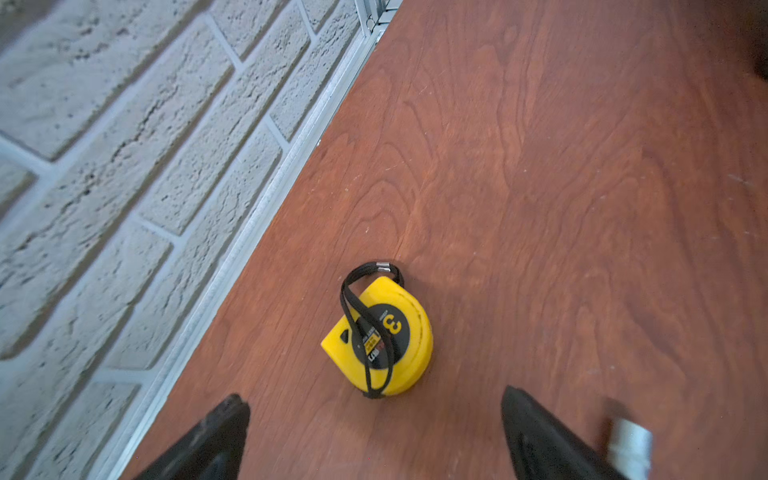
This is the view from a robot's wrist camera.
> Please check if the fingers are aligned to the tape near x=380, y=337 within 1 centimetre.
No
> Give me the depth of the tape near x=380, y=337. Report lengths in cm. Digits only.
14.8
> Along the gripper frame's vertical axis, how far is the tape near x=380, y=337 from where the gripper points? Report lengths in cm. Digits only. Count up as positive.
-2.1
